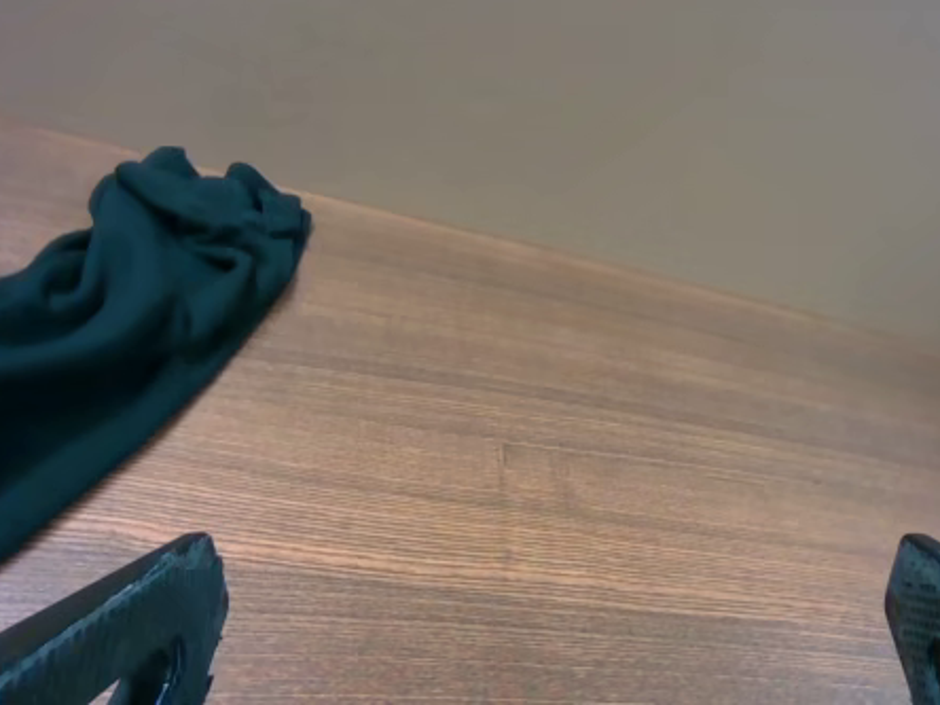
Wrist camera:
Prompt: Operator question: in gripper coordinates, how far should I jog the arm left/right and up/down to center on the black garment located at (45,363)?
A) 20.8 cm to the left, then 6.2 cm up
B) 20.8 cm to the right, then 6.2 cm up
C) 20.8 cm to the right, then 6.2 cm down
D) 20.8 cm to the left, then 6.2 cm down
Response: D

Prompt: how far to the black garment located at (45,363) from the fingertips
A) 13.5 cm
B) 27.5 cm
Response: B

